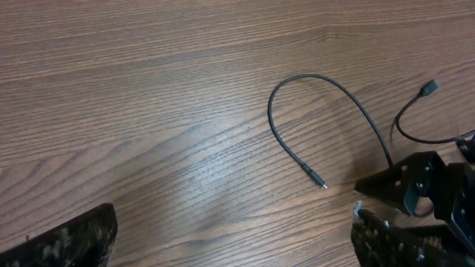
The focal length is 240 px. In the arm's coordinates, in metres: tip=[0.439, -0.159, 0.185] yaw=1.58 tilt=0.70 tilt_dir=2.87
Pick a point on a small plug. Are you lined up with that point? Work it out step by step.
Small plug: pixel (312, 174)
Where the gripper would land if lowered vertically: (199, 197)
Error right in the image ≈ 0.142 m
Error up in the image ≈ 0.028 m
Image right, in the arm's axes = (cos(yaw), sin(yaw)) = (cos(1.58), sin(1.58)) = (-0.009, 1.000)
Image up, in the arm's axes = (-sin(yaw), cos(yaw)) = (-1.000, -0.009)
Move = error right · image right + error up · image up = 0.142 · (-0.009, 1.000) + 0.028 · (-1.000, -0.009) = (-0.029, 0.142) m
Target = tip + move = (0.439, -0.159) + (-0.029, 0.142) = (0.410, -0.017) m
Distance to move = √((-0.029)² + 0.142²) = 0.145 m
Lined up (within 0.02 m)? 0.145 ≥ 0.02, so no
